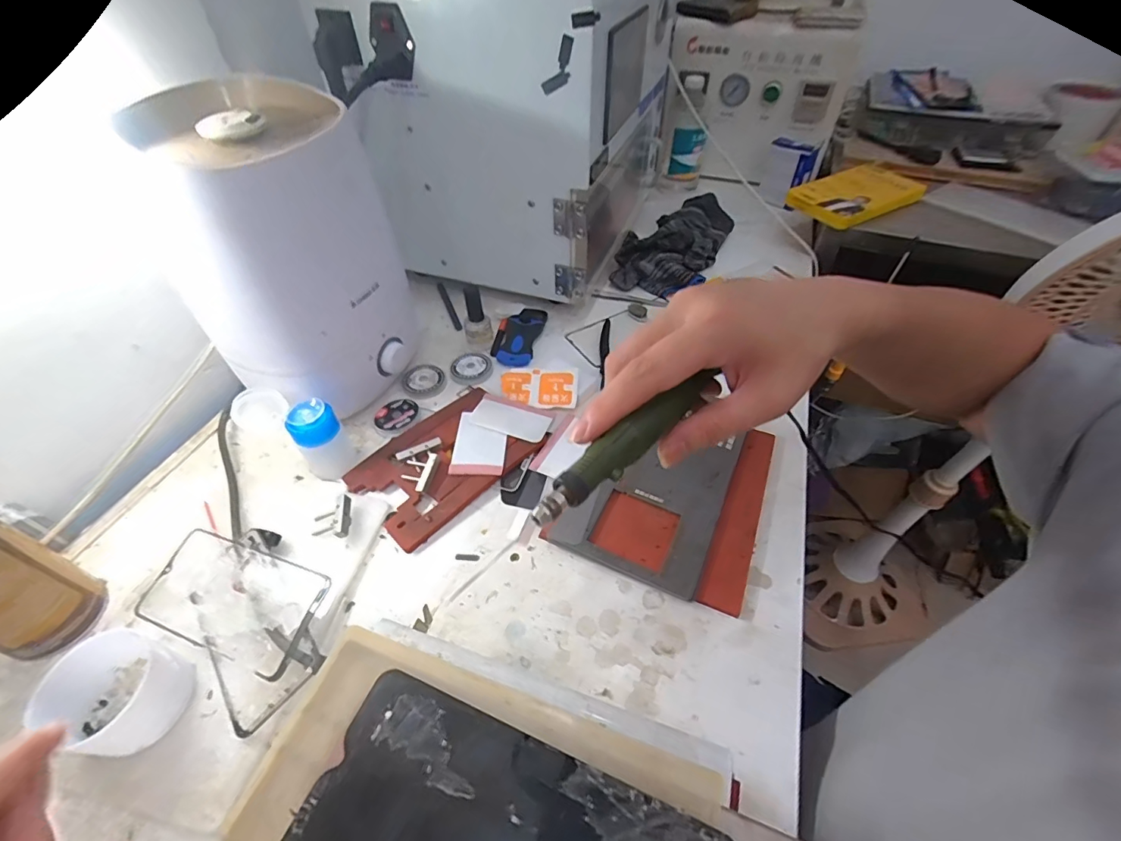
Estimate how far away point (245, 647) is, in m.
0.363
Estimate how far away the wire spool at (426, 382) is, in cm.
55.4
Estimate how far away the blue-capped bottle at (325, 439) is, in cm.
44.6
